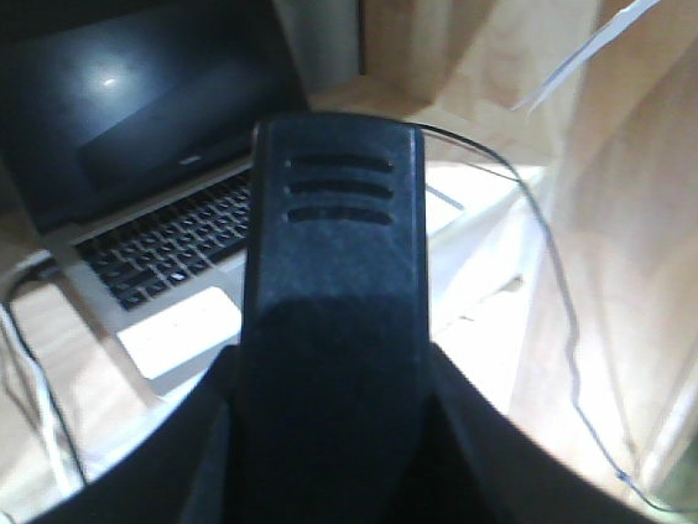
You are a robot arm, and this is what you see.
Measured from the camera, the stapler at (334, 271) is 9 cm away.
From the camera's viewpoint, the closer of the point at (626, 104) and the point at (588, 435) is the point at (626, 104).
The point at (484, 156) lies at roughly 66 cm from the camera.
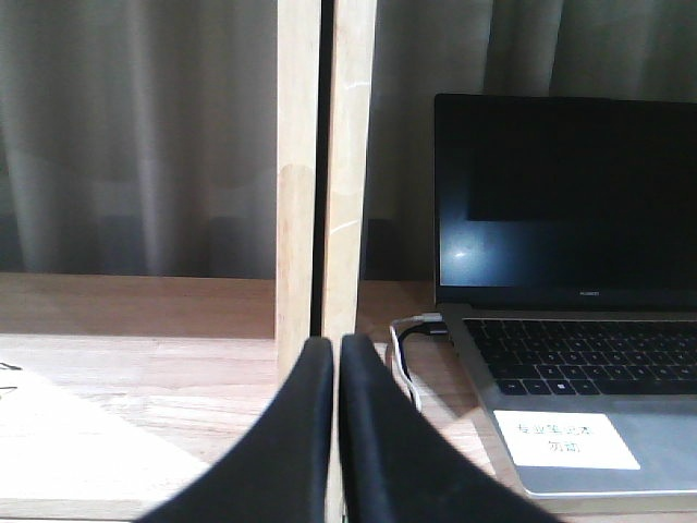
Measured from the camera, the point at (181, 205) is 63 cm away.
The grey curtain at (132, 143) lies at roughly 61 cm from the camera.
